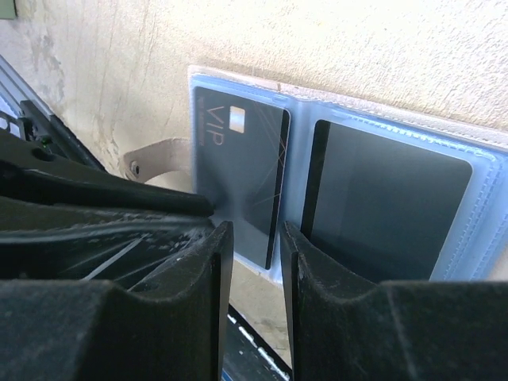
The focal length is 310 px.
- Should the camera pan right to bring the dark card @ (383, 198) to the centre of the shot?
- yes
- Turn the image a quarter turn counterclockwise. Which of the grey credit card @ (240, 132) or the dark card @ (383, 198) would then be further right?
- the dark card
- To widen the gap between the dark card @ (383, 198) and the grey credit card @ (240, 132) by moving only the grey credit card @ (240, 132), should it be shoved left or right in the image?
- left
